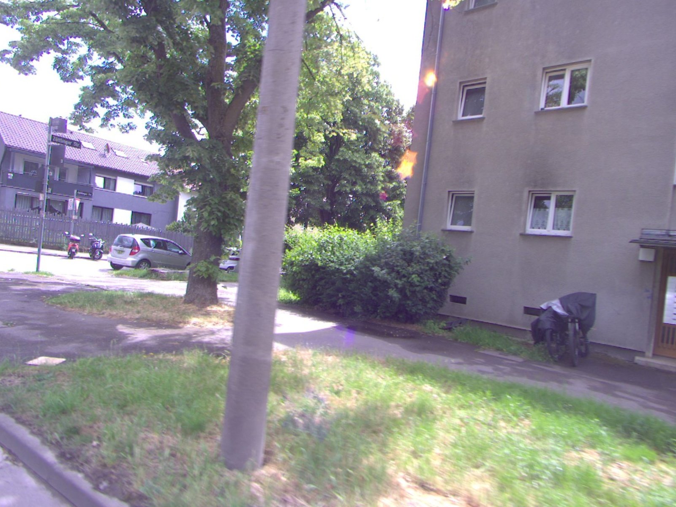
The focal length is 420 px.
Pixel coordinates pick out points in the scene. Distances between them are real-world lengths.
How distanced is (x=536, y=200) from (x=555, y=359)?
14.0 feet

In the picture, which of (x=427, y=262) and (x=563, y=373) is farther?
(x=427, y=262)

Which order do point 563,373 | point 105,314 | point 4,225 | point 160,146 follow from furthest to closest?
point 4,225, point 160,146, point 105,314, point 563,373

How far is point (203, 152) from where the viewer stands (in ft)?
24.5

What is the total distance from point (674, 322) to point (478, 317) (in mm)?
3922

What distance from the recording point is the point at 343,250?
1030 cm

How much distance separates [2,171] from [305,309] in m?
31.9

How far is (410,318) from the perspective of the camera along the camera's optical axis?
929 cm

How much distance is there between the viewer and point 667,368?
748 cm

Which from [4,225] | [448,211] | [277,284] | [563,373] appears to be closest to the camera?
[277,284]

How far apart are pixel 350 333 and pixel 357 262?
2092 mm

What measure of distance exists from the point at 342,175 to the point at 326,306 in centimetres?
1464

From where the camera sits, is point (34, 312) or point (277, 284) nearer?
point (277, 284)

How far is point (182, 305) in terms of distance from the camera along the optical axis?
7883 millimetres

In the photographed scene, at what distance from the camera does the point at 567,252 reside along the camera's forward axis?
8.92m

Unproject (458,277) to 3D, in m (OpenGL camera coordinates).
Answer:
(3.08, -0.59, -10.46)

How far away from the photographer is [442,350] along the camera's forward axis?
283 inches

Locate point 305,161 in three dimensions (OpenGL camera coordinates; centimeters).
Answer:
(-89, 243, -1160)

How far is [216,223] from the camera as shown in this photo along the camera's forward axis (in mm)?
7663

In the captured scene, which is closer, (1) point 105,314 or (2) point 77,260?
(1) point 105,314

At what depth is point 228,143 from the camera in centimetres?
818

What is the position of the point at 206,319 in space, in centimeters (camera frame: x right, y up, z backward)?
(-215, -105, -695)

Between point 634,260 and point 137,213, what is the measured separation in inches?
1547
